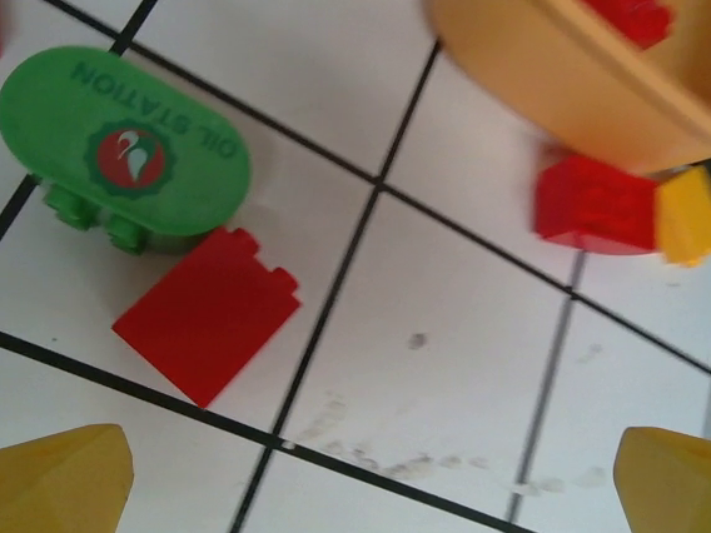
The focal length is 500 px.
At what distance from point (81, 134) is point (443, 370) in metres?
0.140

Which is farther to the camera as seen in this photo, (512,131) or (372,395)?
(512,131)

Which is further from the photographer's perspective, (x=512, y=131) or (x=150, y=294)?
(x=512, y=131)

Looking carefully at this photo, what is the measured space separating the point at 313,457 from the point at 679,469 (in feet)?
0.379

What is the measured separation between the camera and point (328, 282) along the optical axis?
17.7 cm

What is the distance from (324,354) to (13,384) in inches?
3.60

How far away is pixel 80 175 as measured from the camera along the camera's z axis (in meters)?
0.125

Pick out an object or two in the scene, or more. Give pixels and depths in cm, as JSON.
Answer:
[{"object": "orange tray", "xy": [568, 80], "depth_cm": 17.8}, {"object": "red brick", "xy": [205, 315], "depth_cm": 13.1}]

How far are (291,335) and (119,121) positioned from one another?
8.3 cm

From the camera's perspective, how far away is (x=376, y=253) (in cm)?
18.5

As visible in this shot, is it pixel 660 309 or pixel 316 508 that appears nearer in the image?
pixel 316 508

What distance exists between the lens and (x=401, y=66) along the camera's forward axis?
202 mm

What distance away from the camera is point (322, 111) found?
0.186m

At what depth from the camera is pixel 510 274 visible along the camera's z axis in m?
0.205

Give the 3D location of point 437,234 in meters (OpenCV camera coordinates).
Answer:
(0.032, -0.013, 0.195)

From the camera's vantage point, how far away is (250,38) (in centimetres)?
18.1

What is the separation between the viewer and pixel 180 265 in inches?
5.14

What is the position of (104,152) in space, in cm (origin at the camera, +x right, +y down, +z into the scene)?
(-6.4, -2.9, 12.8)
